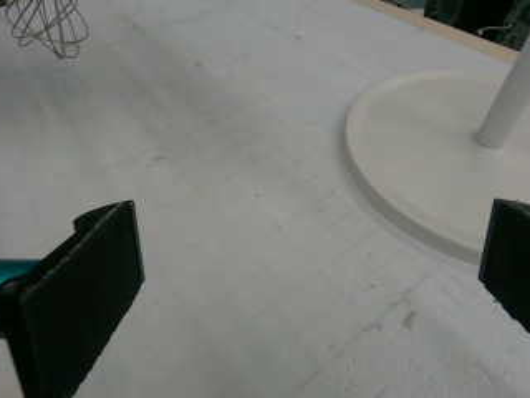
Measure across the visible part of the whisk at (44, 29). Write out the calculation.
True size ~ 9.3 cm
Edge pixels: (12, 29), (86, 29)
Size in pixels = 86 - 12 = 74 px
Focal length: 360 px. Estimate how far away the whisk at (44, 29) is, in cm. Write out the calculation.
Depth = focal length * true size / size in pixels = 360 * 9.3 / 74 = 45.2 cm
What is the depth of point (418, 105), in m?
0.29
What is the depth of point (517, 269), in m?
0.08
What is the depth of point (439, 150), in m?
0.25
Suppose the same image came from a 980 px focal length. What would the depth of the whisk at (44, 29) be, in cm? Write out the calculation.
Depth = focal length * true size / size in pixels = 980 * 9.3 / 74 = 123.2 cm
